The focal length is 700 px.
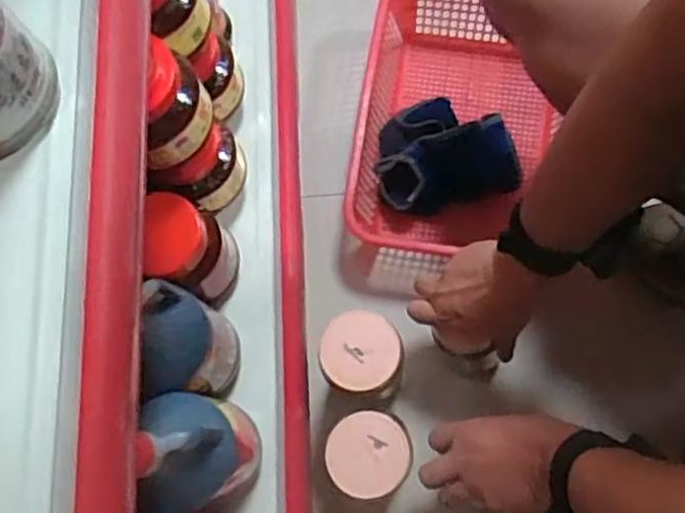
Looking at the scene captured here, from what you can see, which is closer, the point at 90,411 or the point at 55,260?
the point at 55,260

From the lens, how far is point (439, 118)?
2.687ft

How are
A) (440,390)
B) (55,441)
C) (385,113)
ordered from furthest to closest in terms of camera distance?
(385,113), (440,390), (55,441)

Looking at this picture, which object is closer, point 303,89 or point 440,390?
point 440,390

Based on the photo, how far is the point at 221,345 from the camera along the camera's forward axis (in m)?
0.60

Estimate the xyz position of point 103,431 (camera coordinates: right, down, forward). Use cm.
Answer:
(-14.7, 10.8, 44.0)

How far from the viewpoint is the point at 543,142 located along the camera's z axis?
0.87 m

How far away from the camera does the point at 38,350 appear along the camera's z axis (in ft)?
1.27

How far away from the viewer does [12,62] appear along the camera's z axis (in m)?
0.34

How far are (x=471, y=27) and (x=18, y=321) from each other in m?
0.70

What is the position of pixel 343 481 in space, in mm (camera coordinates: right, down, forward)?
(1, 187, 582)

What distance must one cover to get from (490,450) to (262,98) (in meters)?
0.43

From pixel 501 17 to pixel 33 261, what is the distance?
41.3 cm

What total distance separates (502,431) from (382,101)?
1.572 ft

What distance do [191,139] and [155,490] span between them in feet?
0.84

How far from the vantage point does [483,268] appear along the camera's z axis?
628 millimetres

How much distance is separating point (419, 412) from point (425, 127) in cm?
33.4

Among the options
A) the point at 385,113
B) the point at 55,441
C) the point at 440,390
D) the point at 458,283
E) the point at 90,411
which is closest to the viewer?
the point at 55,441

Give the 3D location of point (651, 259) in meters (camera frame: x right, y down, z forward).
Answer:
(0.356, 0.003, 0.790)

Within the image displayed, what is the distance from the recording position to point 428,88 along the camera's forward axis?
35.56 inches

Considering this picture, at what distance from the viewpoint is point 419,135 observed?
0.82m

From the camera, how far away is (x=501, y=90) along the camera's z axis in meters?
0.89

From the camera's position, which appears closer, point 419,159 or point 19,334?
point 19,334
